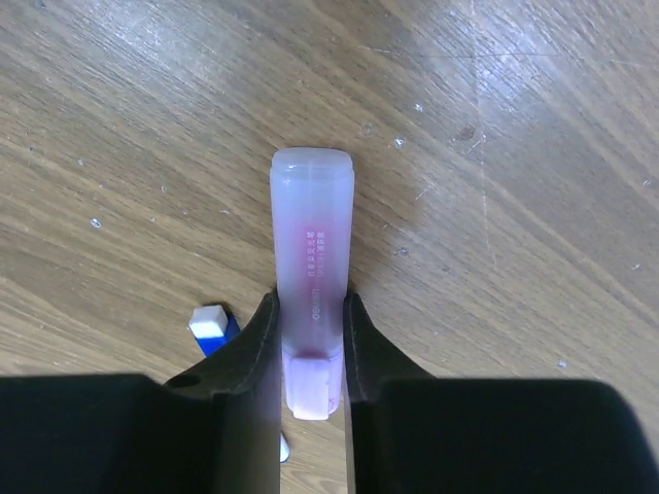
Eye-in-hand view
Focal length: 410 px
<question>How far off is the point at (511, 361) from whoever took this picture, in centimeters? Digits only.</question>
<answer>16.7</answer>
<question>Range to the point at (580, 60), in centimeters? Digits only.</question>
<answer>9.8</answer>
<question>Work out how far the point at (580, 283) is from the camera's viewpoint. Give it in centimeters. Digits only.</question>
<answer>14.0</answer>
